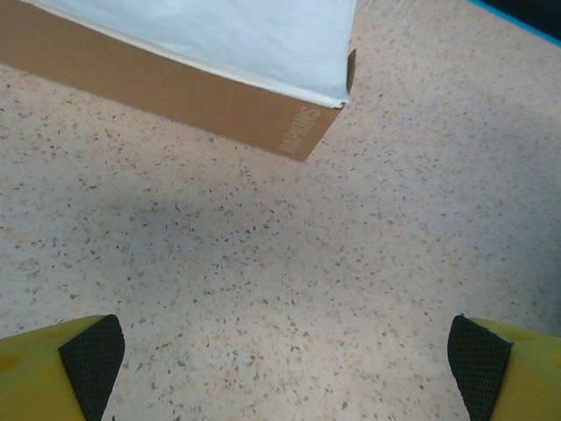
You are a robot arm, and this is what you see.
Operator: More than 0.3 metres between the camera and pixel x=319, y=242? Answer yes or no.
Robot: no
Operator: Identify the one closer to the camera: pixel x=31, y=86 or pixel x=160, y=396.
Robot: pixel x=160, y=396
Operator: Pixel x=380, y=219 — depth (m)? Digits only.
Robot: 0.247
